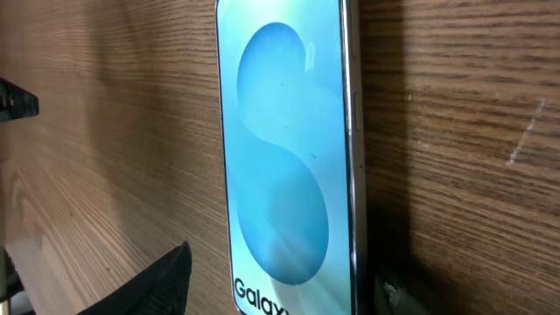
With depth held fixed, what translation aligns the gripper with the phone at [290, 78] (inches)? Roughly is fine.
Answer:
0 inches right and 2 inches up.
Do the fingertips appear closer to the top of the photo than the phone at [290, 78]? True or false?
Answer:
False.
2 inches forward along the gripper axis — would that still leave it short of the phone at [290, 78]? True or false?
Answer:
False.
